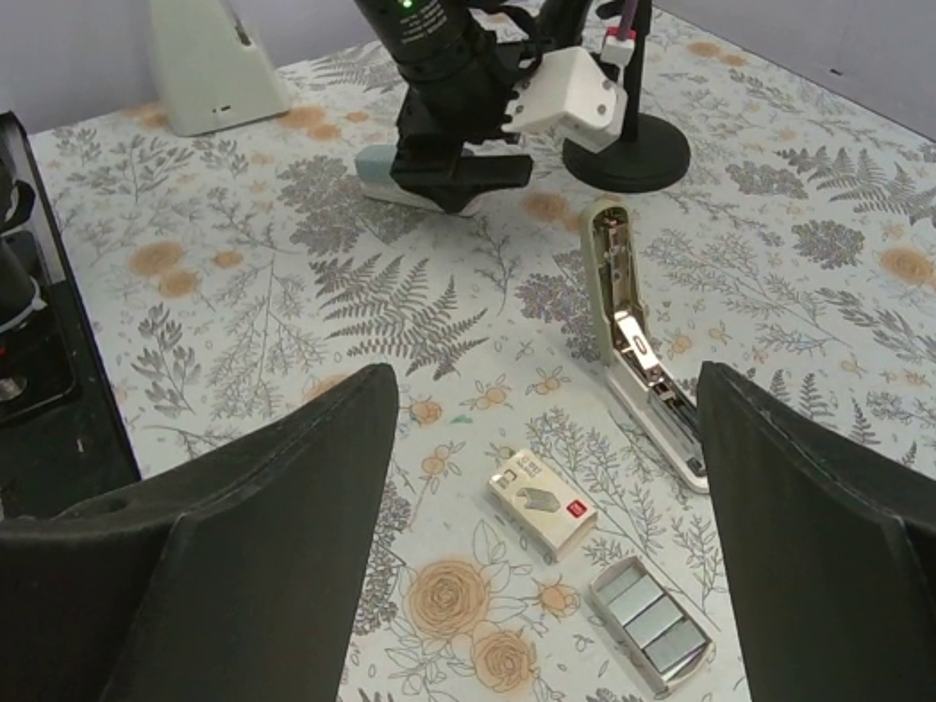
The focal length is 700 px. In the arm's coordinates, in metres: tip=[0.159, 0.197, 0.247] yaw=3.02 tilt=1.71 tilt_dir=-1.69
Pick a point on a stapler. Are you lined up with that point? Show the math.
Stapler: pixel (642, 383)
Spot straight below the gripper: below the picture
Gap right in the picture ≈ 0.052 m
Gap up in the picture ≈ 0.173 m
Picture right, in the arm's axes = (cos(yaw), sin(yaw)) = (cos(3.02), sin(3.02)) = (-0.993, 0.121)
Picture up, in the arm's axes = (-sin(yaw), cos(yaw)) = (-0.121, -0.993)
Move = gap right · picture right + gap up · picture up = 0.052 · (-0.993, 0.121) + 0.173 · (-0.121, -0.993) = (-0.073, -0.165) m
Goal = tip + move = (0.159, 0.197) + (-0.073, -0.165) = (0.086, 0.032) m
Distance to move = √((-0.073)² + (-0.165)²) = 0.180 m
Lined up (within 0.02 m)? 0.180 ≥ 0.02, so no
